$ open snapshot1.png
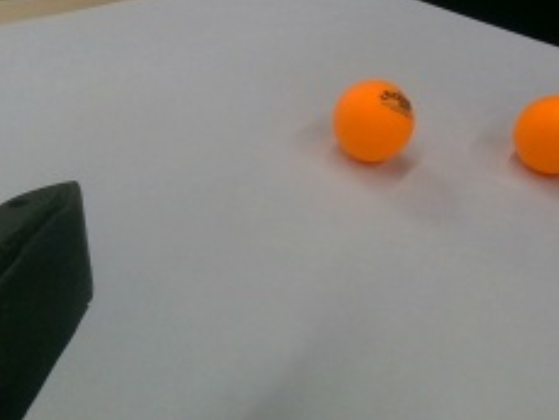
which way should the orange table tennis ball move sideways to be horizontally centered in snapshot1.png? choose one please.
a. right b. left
b. left
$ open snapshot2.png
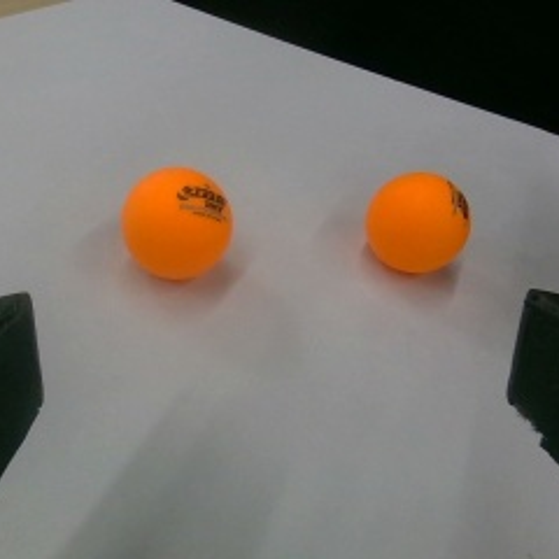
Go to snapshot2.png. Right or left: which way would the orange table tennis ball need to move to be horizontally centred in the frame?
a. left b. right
b. right
